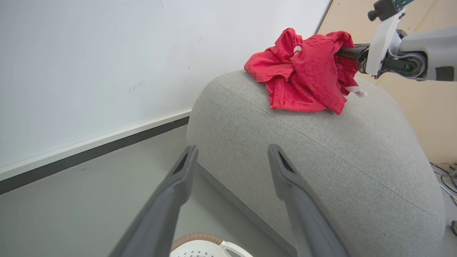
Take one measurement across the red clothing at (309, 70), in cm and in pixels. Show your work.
Actual span ≈ 23.3 cm
Endpoints: (244, 67), (355, 73)
Apparent span = √((355 − 244)² + (73 − 67)²) = 111 px
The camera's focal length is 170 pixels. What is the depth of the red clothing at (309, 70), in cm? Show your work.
Depth = focal length × actual span ÷ apparent span = 170 × 23.3 ÷ 111 = 35.7 cm
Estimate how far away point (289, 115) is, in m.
0.339
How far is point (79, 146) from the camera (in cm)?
44.9
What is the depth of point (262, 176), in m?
0.354
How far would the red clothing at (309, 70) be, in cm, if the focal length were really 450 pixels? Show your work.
Depth = focal length × actual span ÷ apparent span = 450 × 23.3 ÷ 111 = 94.5 cm
